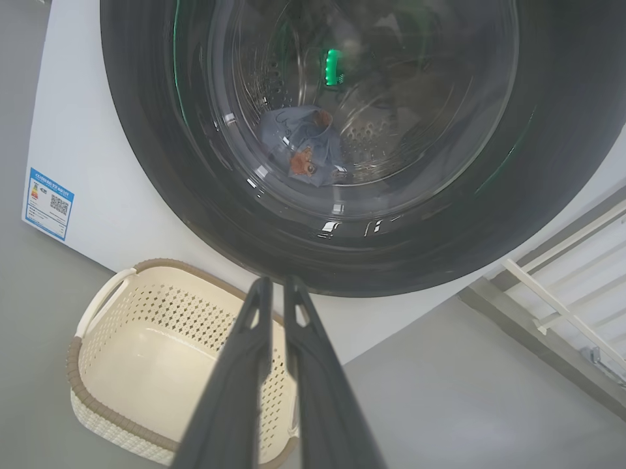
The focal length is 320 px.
<question>Which lies at a shorter distance from the camera: the basket at pixel x=105, y=307 or the blue label at pixel x=47, y=204? Tell me briefly.</question>
<answer>The basket.</answer>
<question>What is the distance between the camera and pixel x=180, y=202 in centimeters? Tell me briefly.</question>
<answer>Roughly 37.3 cm.</answer>
<question>From where the camera stands, is the clothes at pixel x=300, y=147 or the washing machine door at pixel x=143, y=163 closer? Tell me briefly.</question>
<answer>That would be the washing machine door.</answer>
